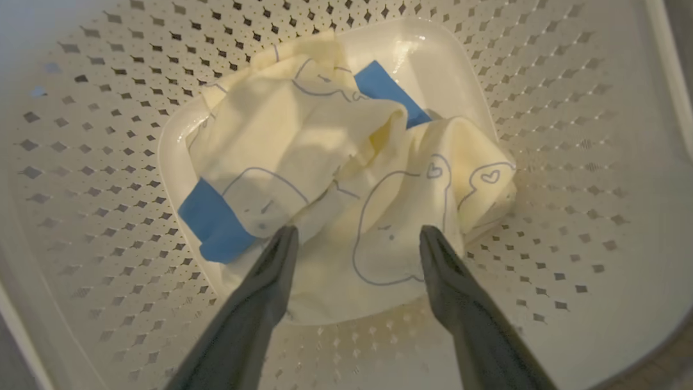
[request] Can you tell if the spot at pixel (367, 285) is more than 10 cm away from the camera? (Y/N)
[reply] Y
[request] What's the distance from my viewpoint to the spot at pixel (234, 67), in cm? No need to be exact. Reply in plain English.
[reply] The z-distance from the camera to the spot at pixel (234, 67) is 22 cm.
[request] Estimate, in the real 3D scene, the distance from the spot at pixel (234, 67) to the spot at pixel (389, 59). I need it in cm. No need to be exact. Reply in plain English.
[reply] The distance of the spot at pixel (234, 67) from the spot at pixel (389, 59) is about 11 cm.
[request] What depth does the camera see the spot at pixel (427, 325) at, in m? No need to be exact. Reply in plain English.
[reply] The range from the camera to the spot at pixel (427, 325) is 0.19 m.
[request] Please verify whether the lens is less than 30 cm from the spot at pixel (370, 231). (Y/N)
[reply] Y
